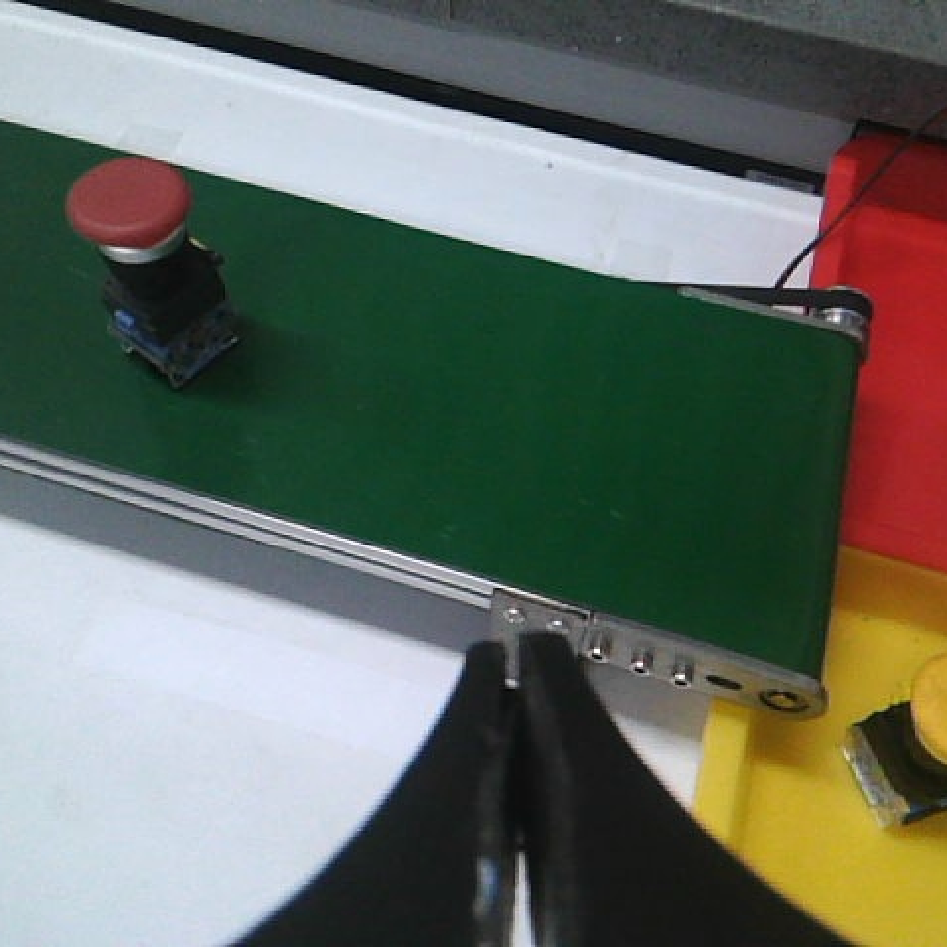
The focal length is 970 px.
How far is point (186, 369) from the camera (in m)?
0.36
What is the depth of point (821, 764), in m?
0.36
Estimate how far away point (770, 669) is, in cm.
31.3
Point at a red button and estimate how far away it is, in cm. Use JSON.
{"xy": [127, 202], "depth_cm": 30.8}
